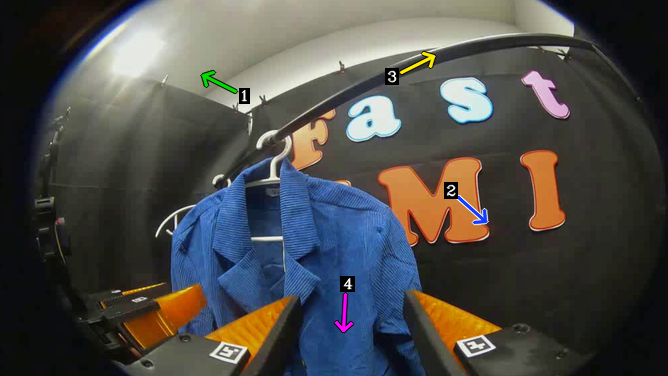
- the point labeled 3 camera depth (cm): 16.0
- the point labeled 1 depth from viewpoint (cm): 182.5
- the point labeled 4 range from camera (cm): 25.8
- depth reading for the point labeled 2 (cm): 57.0
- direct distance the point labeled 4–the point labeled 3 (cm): 41.7
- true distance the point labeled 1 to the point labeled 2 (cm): 290.7
